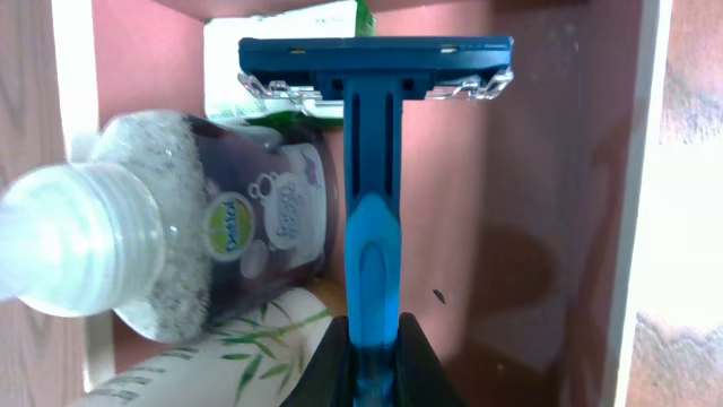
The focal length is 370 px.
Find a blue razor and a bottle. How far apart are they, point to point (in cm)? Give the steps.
Blue razor: pixel (373, 72), depth ~ 6.7 cm
Bottle: pixel (166, 232), depth ~ 10.7 cm
Gap in the image plane ~ 6.8 cm
Depth gap = 10.7 - 6.7 = 4.0 cm
Distance = sqrt(gap in the image plane**2 + depth gap**2) = sqrt(6.8**2 + 4.0**2) = 7.9 cm
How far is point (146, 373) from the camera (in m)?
0.11
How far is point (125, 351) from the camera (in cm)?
16.6
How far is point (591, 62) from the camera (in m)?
0.15
